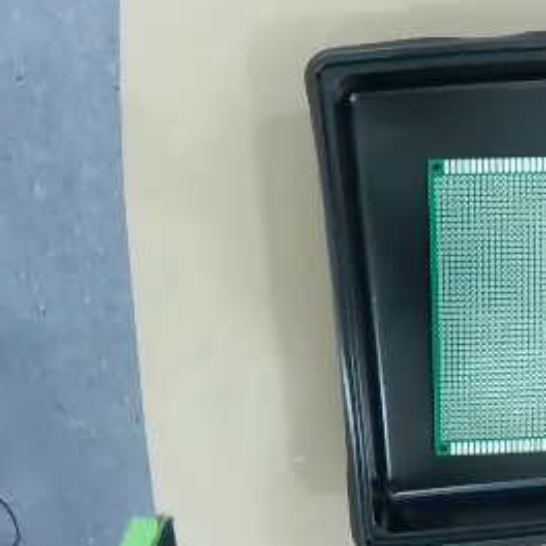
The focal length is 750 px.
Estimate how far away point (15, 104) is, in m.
1.12
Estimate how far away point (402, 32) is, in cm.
26.6
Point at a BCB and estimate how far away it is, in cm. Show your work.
Position in the image: (530, 305)
Edge pixels: (530, 157), (536, 452)
Apparent span = sqrt((536 - 530)^2 + (452 - 157)^2) = 295 px
True span: about 11.9 cm
Distance = focal length * true span / apparent span = 750 * 11.9 / 295 = 30.3 cm
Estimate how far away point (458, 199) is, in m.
0.28
